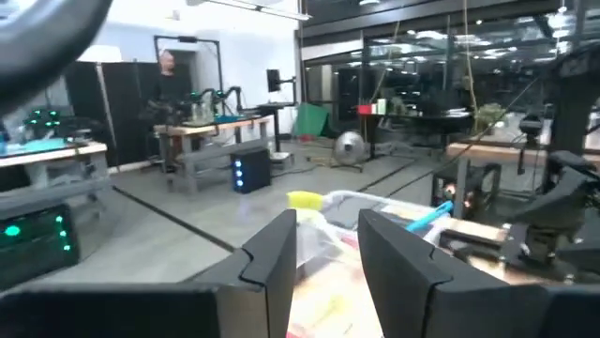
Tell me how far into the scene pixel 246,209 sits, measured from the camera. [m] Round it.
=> 3.2 meters
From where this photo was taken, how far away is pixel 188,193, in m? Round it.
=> 3.7 meters
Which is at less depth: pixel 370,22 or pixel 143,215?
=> pixel 143,215
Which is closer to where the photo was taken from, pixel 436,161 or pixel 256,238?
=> pixel 256,238
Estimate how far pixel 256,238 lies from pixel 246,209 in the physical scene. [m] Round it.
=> 3.2 meters
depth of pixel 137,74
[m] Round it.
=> 4.4 meters
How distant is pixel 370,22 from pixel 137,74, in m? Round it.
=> 3.7 meters
